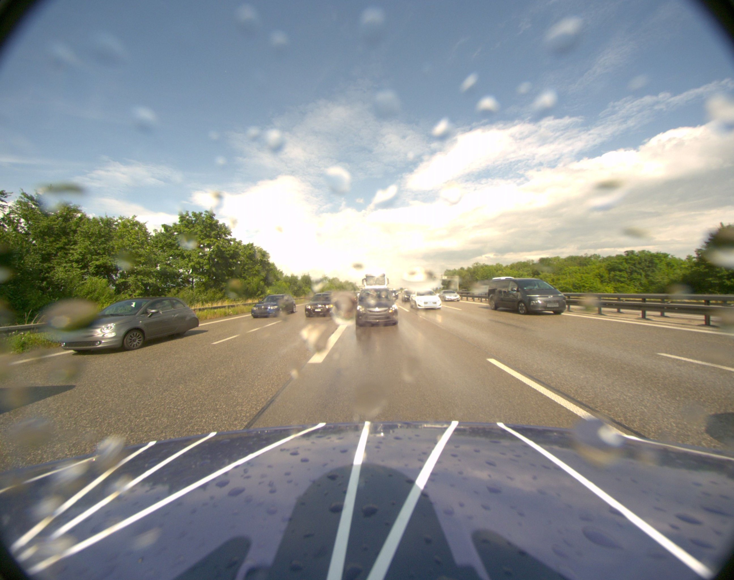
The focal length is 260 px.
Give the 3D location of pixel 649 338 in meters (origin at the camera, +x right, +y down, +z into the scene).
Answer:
(8.08, 1.30, 7.40)

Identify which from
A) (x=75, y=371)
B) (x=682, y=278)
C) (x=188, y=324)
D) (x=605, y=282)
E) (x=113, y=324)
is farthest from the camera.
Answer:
(x=605, y=282)

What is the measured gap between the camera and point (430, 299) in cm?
1843

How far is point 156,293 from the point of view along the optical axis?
22.2 m

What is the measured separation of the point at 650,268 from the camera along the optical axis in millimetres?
57901

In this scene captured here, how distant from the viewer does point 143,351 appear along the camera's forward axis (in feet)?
25.5

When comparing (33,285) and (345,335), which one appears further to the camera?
(33,285)

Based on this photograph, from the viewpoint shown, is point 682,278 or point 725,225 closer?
point 725,225

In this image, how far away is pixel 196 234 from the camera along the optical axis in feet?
73.6

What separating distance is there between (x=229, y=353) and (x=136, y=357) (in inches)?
98.8

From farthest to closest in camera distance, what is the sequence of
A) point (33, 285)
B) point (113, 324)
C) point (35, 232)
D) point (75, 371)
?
point (35, 232)
point (33, 285)
point (113, 324)
point (75, 371)

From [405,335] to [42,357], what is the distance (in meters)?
10.9

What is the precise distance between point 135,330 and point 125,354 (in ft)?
2.46

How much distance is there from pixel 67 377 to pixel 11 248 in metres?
9.76

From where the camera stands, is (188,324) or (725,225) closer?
(188,324)

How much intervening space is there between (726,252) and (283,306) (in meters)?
42.0

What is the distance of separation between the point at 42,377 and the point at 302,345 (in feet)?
18.0

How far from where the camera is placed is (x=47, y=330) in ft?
28.1

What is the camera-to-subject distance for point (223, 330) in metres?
11.5

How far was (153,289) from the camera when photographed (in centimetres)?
2193

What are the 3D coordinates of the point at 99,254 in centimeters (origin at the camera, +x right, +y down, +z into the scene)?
(-1822, -262, 1748)

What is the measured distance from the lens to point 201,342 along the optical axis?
895cm

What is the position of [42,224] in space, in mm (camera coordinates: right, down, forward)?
(-19450, -4103, 15397)
